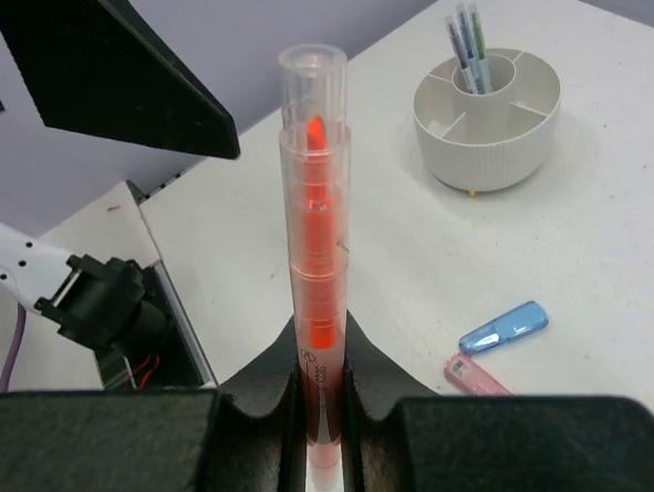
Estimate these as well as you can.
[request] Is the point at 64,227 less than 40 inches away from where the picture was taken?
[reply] Yes
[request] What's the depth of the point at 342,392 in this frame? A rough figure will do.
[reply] Approx. 3 inches
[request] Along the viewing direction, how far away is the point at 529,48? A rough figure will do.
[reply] Approx. 24 inches
